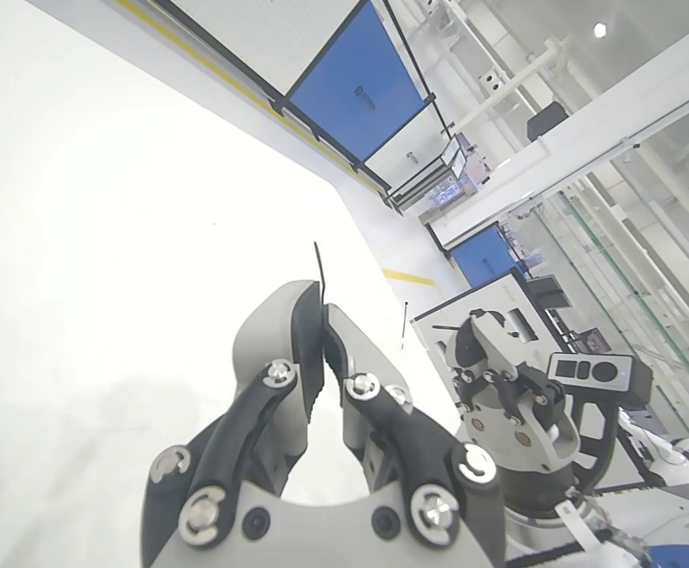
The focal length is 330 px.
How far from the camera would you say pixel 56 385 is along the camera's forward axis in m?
0.150

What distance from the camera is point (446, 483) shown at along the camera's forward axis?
0.213ft

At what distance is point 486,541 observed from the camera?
5.9cm

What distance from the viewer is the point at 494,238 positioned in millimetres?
3974

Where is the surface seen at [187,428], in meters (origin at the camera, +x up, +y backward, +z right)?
(-0.097, -0.192, -0.105)

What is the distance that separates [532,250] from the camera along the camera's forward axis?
443.8 centimetres

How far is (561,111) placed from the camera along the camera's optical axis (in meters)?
3.591

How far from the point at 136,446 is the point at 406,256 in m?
3.169

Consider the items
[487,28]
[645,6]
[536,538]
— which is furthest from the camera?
[487,28]

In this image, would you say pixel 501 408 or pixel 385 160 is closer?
pixel 501 408

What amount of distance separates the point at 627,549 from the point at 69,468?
35.5cm

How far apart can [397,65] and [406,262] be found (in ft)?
5.329

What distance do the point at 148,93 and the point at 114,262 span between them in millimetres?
255

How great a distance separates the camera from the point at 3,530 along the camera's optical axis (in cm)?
10.9

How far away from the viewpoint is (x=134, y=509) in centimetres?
14.8

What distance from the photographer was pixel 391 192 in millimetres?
3971

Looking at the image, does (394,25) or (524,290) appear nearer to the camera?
(524,290)

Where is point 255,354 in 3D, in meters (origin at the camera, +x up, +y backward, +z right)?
(-0.023, -0.097, -0.029)

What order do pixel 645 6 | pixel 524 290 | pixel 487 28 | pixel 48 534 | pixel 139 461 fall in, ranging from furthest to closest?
pixel 487 28, pixel 645 6, pixel 524 290, pixel 139 461, pixel 48 534

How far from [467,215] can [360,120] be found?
1870 millimetres

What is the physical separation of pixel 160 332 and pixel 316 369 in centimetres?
15.8

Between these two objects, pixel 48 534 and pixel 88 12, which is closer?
pixel 48 534

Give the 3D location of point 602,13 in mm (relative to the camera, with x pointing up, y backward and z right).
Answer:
(2890, -3583, 2731)
